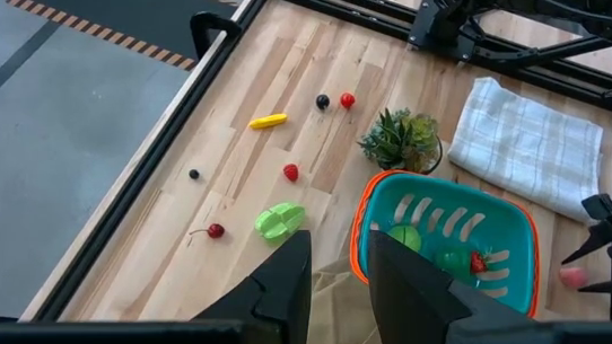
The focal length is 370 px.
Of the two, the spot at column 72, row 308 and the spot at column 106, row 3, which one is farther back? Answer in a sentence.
The spot at column 106, row 3, it's more distant.

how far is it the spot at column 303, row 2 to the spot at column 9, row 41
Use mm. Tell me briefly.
Somewhere around 1804 mm.

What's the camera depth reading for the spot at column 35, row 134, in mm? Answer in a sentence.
The depth is 1595 mm.

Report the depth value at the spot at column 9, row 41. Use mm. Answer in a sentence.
I'd estimate 1819 mm.

